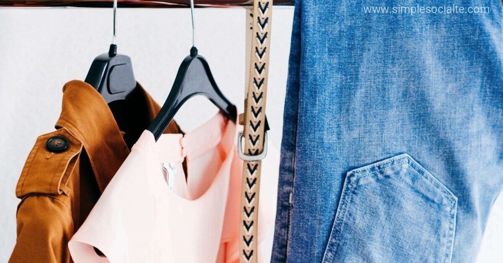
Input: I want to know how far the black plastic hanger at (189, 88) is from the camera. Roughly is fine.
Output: about 77 cm
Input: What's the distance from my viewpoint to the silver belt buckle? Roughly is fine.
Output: about 73 cm
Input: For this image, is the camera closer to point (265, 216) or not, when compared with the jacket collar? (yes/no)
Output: no
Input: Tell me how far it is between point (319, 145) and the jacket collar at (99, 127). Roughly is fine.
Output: about 27 cm
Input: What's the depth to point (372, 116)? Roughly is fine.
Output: about 72 cm
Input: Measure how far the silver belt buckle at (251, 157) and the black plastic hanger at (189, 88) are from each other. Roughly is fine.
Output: about 13 cm
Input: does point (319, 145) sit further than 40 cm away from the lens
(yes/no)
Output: yes
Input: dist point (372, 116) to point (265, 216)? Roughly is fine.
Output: about 25 cm
